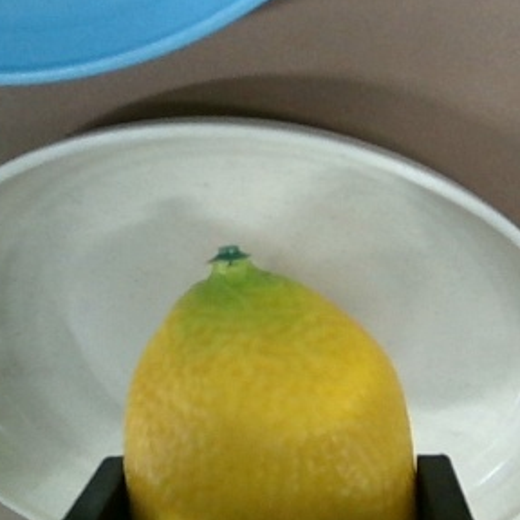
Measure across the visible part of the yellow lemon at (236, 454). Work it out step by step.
Actual size ~ 5.4 cm
Edges: (123, 457), (412, 451)
Size in the image = sqrt((412 - 123)**2 + (457 - 451)**2) = 289 px
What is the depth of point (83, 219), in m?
0.171
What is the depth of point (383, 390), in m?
0.134
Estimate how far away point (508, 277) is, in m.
0.172
